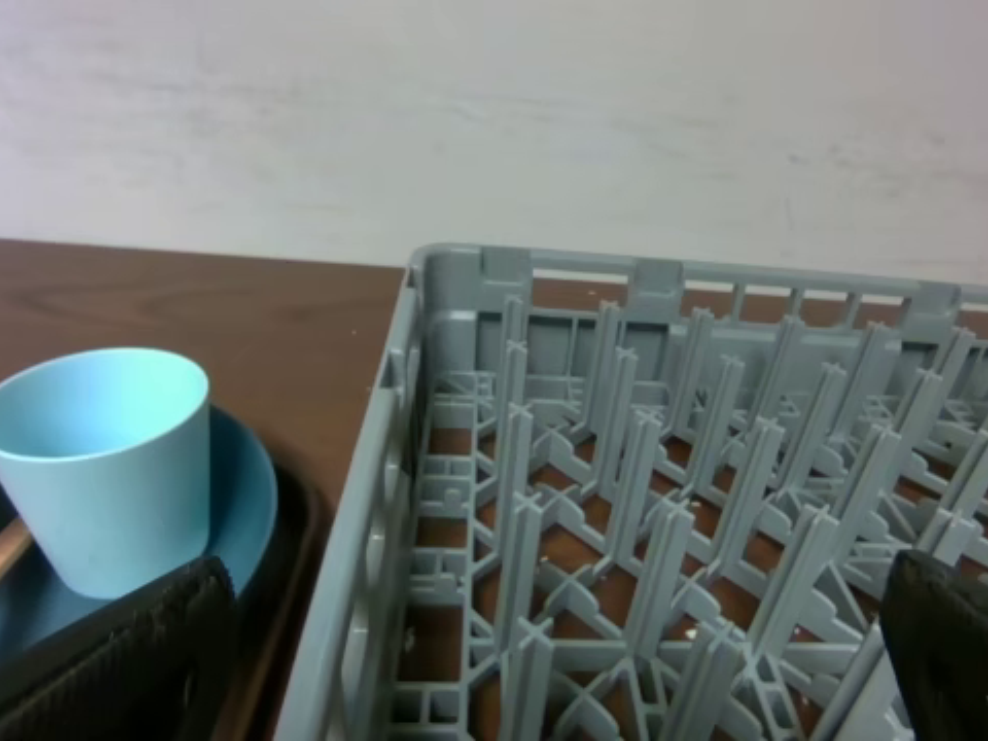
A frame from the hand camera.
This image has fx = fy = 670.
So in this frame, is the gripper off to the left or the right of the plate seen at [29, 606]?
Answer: right
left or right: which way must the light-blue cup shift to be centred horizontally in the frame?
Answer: right
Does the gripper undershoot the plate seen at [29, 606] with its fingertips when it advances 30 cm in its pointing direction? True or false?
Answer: false
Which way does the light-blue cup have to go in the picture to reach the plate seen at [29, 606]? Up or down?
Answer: down
